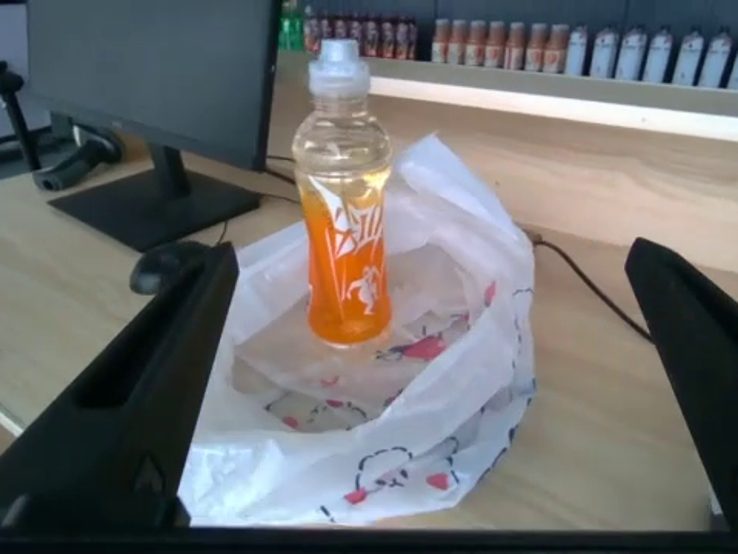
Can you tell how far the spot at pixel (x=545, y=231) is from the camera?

59.9 centimetres

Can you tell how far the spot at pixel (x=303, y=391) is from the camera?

37.3 centimetres

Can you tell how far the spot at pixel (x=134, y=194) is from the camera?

69.6 centimetres

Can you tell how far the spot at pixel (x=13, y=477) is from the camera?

6.5 centimetres

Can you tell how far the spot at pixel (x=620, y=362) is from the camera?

39.1 centimetres

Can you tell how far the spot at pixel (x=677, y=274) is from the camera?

9.9 centimetres

